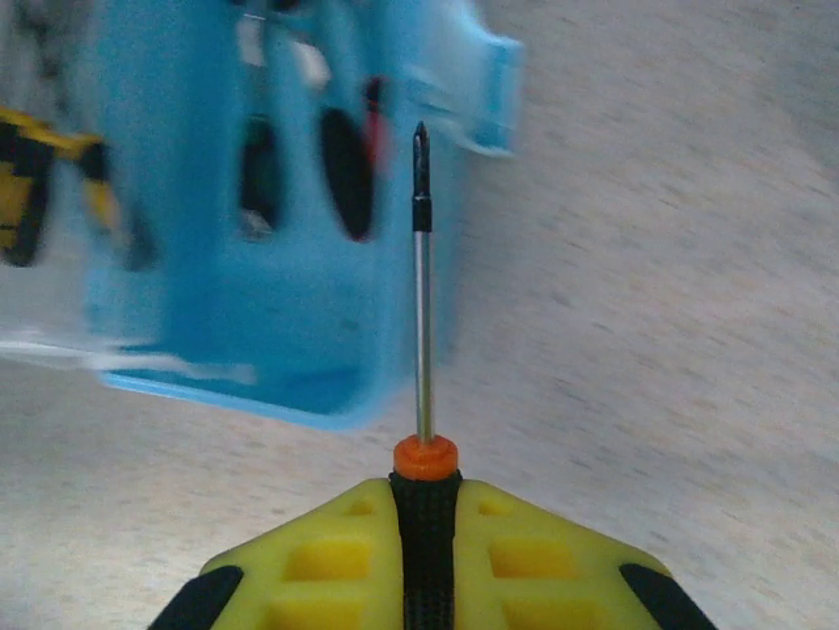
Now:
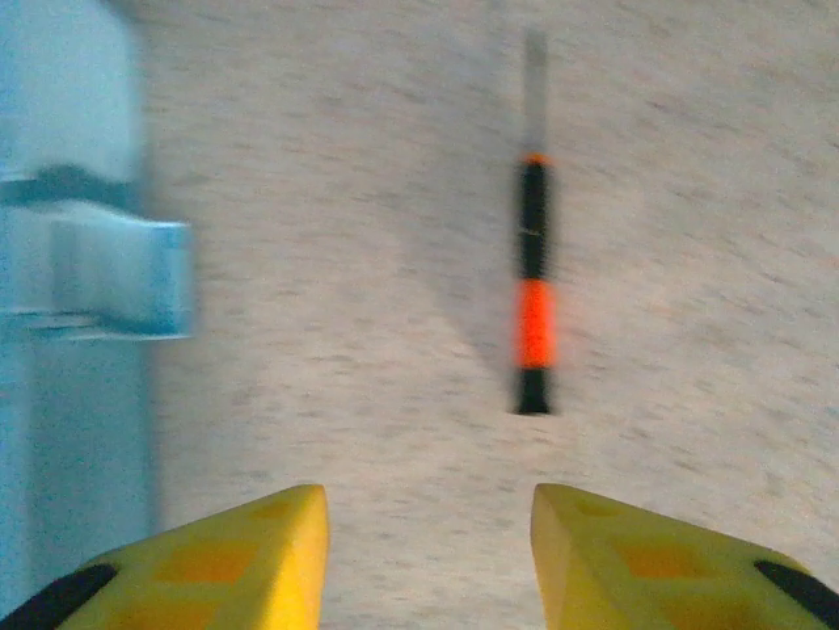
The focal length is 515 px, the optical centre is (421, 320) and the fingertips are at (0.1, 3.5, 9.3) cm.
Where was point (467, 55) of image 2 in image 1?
out of view
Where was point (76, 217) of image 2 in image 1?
[450, 7]
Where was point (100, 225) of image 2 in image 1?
[459, 19]
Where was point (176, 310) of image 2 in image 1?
[500, 123]
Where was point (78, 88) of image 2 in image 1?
out of view
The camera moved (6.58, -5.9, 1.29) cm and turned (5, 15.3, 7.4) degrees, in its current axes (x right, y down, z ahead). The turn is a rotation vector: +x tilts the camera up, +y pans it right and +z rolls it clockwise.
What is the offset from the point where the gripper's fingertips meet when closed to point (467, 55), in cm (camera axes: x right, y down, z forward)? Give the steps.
Same point in image 1: out of view, so can't triangulate
Depth by eye ≈ 20.3 cm
Right of the camera = (x − centre x) × depth ÷ focal length = (467 − 421) × 20.3 ÷ 515 = 1.8 cm
Down from the camera = (y − centre y) × depth ÷ focal length = (55 − 320) × 20.3 ÷ 515 = -10.4 cm
Offset = (right, down, depth) − fingertips = (1.8, -10.4, 20.3) − (0.1, 3.5, 9.3) = (1.7, -13.9, 11.0) cm
Between the fingers? no
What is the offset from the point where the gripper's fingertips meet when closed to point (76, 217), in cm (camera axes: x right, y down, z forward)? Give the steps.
Same point in image 1: (450, 7)
Lens distortion: small
Corrected for the turn = (450, 7) rotated by (-5, -15.3, -7.4) degrees = (275, 65)
Parallax in x = 275 − 76 = 199 px
Pixels from centre = 275 − 421 = -146 px
Depth = (focal length × move right − pixels from centre × move ahead) ÷ parallax = (515 × 6.58 − (-146) × 1.29) ÷ 199 = (3388.7 − (-188.34)) ÷ 199 = 3577.04 ÷ 199 = 18.0 cm
Right of the camera = (x − centre x) × depth ÷ focal length = (76 − 421) × 18.0 ÷ 515 = -12.1 cm
Down from the camera = (y − centre y) × depth ÷ focal length = (217 − 320) × 18.0 ÷ 515 = -3.6 cm
Offset = (right, down, depth) − fingertips = (-12.1, -3.6, 18.0) − (0.1, 3.5, 9.3) = (-12.2, -7.1, 8.7) cm
Between the fingers? no
